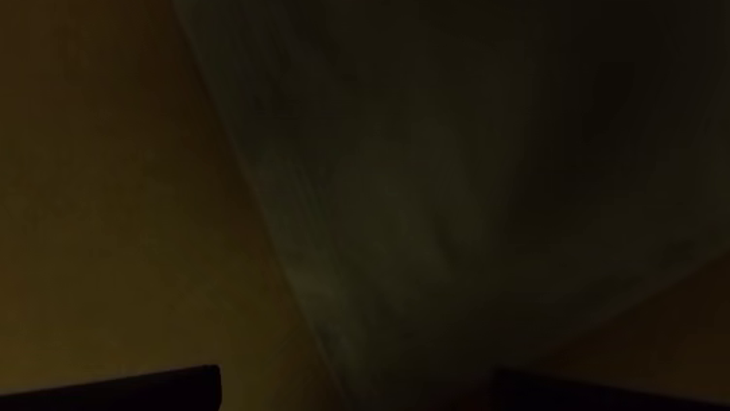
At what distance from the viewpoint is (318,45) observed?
13.8 centimetres

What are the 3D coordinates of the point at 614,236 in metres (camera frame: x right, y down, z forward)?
(0.095, 0.010, 0.159)

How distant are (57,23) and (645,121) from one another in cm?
21.4

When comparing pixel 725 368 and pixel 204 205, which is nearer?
pixel 204 205

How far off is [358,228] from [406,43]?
0.200 ft

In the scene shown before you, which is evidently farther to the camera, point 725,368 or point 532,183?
point 725,368

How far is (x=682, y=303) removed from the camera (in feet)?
0.552

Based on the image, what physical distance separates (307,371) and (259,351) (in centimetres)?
1.9

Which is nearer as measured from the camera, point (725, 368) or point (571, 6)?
point (571, 6)

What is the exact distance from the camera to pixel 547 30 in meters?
0.142

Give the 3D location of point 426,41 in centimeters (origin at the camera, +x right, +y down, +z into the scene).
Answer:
(1.9, -5.2, 14.0)

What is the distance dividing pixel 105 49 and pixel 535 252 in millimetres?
162

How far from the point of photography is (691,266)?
0.541ft

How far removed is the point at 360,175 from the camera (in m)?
0.146

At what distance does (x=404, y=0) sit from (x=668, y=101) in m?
0.108

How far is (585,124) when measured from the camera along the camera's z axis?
149 millimetres

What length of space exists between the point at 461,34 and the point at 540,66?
29 mm

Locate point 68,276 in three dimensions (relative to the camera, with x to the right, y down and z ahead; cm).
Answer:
(-10.8, 2.3, 14.3)

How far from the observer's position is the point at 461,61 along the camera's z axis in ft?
0.466

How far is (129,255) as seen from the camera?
14.4 centimetres

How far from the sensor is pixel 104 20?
0.129 metres
